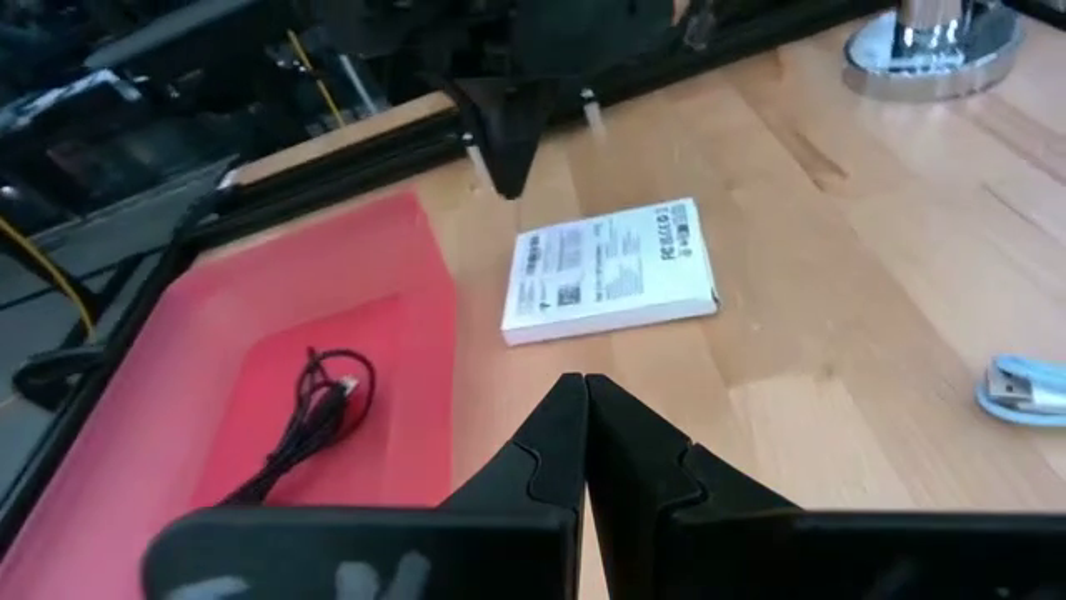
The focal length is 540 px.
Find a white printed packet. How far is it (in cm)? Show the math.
Position in the image: (608, 272)
Opposite edges: (506, 291), (708, 254)
Size in the image = √((708 − 506)² + (291 − 254)²) = 205 px
Physical size ≈ 12.1 cm
Depth = focal length × physical size / size in the image = 540 × 12.1 / 205 = 31.9 cm
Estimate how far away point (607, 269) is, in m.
0.320
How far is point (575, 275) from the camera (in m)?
0.326
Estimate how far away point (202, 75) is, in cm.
77.4
